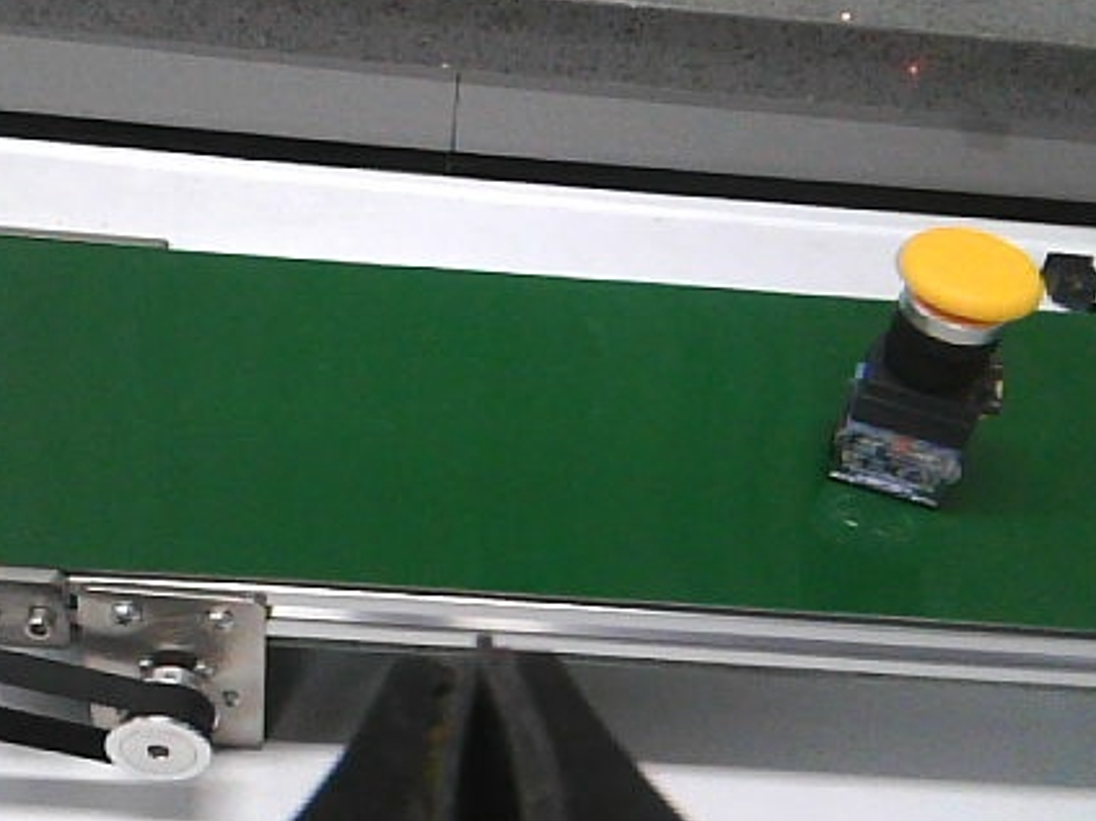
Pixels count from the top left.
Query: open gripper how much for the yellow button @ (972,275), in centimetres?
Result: My estimate is 3.7 cm.
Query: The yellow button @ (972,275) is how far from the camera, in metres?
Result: It's about 0.349 m away.
